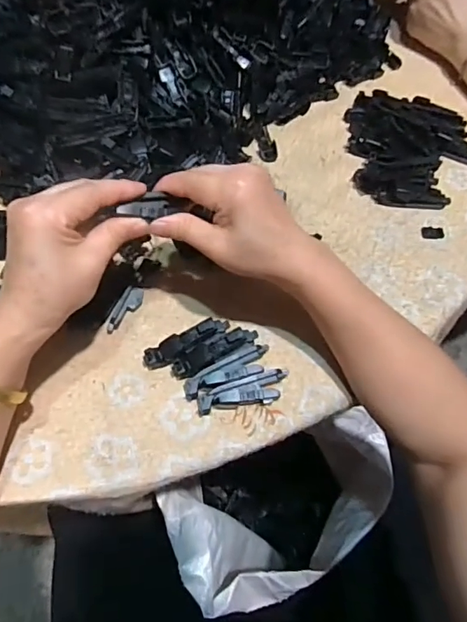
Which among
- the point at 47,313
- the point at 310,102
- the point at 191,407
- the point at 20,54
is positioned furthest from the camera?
the point at 310,102

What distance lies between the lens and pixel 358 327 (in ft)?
1.12

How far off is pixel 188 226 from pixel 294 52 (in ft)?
0.99

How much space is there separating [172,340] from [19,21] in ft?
1.22

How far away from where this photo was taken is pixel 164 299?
415mm

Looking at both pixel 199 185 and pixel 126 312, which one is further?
pixel 126 312

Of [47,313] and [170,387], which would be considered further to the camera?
[170,387]

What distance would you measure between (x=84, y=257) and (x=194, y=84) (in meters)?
0.28

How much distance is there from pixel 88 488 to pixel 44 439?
2.10 inches

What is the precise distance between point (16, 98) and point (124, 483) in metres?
0.36

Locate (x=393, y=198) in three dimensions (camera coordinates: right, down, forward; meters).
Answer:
(0.158, -0.111, 0.457)

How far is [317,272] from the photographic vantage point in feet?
1.08

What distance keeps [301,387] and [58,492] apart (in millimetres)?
204

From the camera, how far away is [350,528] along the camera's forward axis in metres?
0.54

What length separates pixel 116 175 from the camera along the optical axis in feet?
1.35

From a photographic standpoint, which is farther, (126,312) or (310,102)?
(310,102)

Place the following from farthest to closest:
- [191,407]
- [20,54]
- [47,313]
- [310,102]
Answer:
[310,102] → [20,54] → [191,407] → [47,313]

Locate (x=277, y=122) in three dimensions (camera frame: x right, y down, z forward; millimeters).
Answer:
(48, -207, 509)

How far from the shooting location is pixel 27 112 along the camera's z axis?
43.3 centimetres

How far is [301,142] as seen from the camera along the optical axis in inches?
19.73

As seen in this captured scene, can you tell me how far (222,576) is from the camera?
0.52 m

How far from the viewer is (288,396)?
37.9 cm

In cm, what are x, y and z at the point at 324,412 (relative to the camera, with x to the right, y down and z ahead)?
(7.4, 8.2, 37.6)
